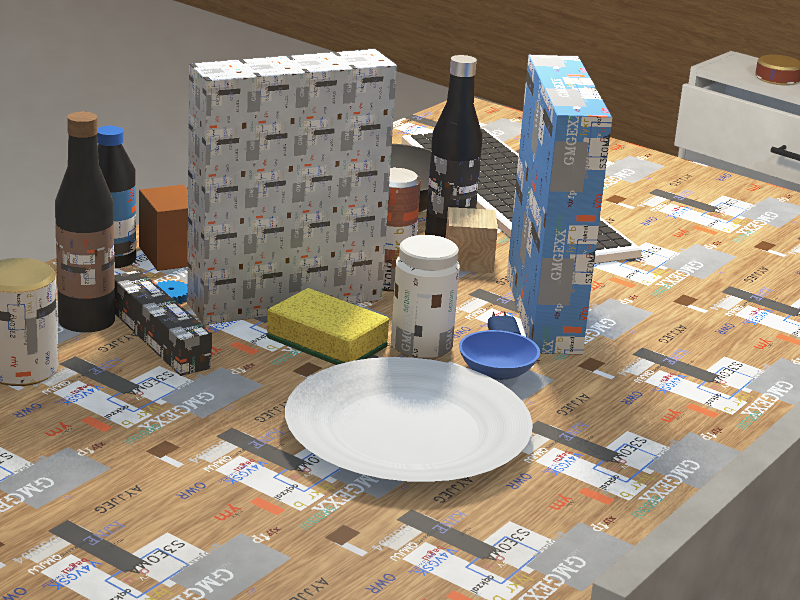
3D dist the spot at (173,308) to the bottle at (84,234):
0.12 m.
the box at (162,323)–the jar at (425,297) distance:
0.27 m.
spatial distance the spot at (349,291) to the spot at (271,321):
0.13 m.
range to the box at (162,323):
1.71 m.
